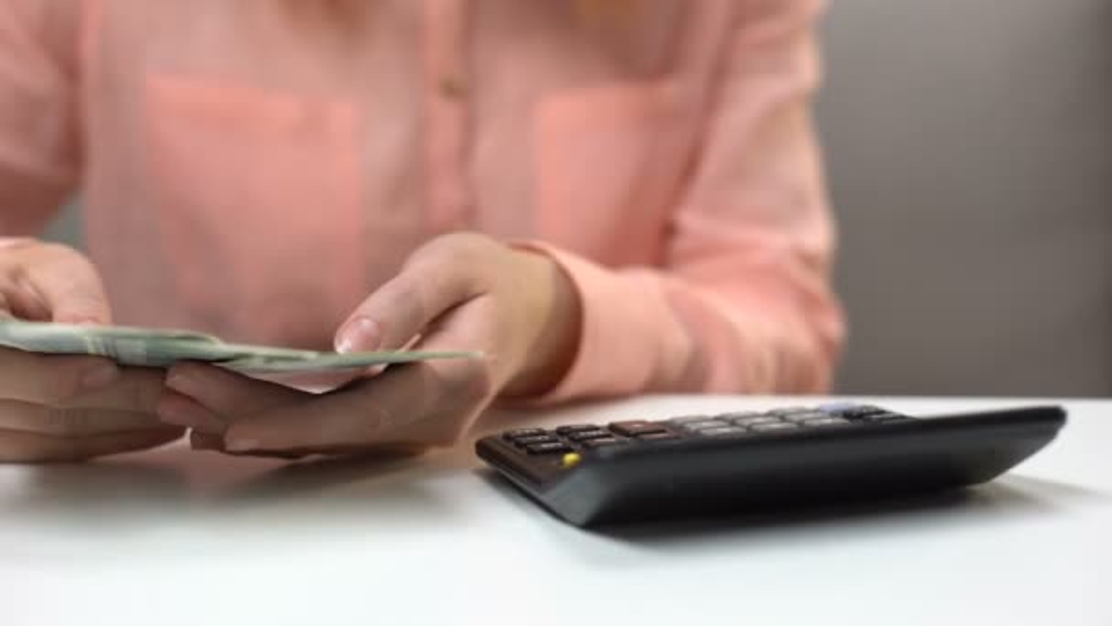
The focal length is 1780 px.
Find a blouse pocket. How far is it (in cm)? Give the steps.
Pixel: (258, 207)
Opposite edges: (202, 81), (317, 345)
Size in pixels = sqrt((317 - 202)^2 + (345 - 81)^2) = 288 px
True size ≈ 15.6 cm
Depth = focal length * true size / size in pixels = 1780 * 15.6 / 288 = 96.4 cm
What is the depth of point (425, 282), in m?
0.578
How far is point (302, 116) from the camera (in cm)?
95.7
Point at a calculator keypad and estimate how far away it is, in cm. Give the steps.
Pixel: (692, 429)
Opposite edges: (505, 440), (911, 418)
Size in pixels = sqrt((911 - 505)^2 + (440 - 418)^2) = 407 px
True size ≈ 12.4 cm
Depth = focal length * true size / size in pixels = 1780 * 12.4 / 407 = 54.2 cm
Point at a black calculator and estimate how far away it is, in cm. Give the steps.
Pixel: (761, 458)
Opposite edges: (503, 474), (1063, 425)
Size in pixels = sqrt((1063 - 503)^2 + (474 - 425)^2) = 562 px
True size ≈ 15.5 cm
Depth = focal length * true size / size in pixels = 1780 * 15.5 / 562 = 49.1 cm
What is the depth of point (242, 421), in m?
0.541
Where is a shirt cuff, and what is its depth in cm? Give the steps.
Pixel: (613, 330)
Opposite edges: (571, 253), (639, 390)
Size in pixels = sqrt((639 - 571)^2 + (390 - 253)^2) = 153 px
True size ≈ 6.5 cm
Depth = focal length * true size / size in pixels = 1780 * 6.5 / 153 = 75.6 cm
